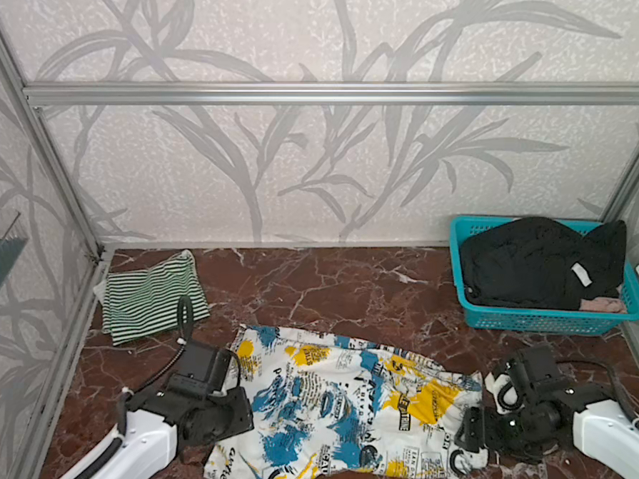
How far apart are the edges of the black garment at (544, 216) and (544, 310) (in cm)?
23.7
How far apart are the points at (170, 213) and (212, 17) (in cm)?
46.6
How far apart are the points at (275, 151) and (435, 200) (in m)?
0.381
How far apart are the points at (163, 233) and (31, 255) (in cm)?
30.0
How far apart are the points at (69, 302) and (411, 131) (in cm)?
83.6
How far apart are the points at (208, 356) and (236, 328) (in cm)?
41.2
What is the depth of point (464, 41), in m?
0.923
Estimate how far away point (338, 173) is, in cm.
113.2
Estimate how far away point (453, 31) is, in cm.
91.0
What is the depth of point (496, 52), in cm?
94.1
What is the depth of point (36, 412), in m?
1.025
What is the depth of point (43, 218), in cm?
107.4
